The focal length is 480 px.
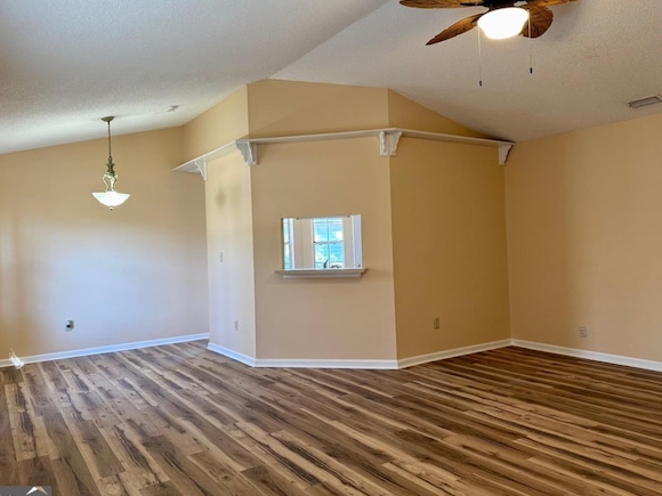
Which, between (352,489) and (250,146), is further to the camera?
(250,146)

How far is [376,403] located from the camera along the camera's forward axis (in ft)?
12.9

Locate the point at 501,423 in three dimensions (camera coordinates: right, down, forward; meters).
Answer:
(1.19, 1.23, 3.36)

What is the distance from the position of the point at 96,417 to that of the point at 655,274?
202 inches

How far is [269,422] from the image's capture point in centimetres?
358

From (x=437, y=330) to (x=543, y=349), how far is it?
52.8 inches

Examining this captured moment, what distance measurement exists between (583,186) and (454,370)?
2414mm

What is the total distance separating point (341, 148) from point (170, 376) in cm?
297

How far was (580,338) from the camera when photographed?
520 cm

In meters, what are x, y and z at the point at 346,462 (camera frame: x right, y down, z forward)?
(0.09, 1.27, 2.86)

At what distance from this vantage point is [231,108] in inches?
219

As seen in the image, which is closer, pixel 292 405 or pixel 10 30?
pixel 10 30

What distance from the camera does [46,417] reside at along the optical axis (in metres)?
3.88

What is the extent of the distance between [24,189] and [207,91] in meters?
2.70

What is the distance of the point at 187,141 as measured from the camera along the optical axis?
676cm

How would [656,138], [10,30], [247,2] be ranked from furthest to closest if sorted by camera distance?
[656,138] → [247,2] → [10,30]

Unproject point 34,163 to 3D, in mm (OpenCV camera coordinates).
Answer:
(-3634, -1037, 5897)

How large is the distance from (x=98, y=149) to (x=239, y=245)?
2.48 m

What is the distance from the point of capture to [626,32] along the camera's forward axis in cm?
339

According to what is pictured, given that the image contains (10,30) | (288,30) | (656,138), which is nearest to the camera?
(10,30)

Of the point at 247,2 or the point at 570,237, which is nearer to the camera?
the point at 247,2

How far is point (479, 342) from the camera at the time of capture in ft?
18.4

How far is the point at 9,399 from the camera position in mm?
4409
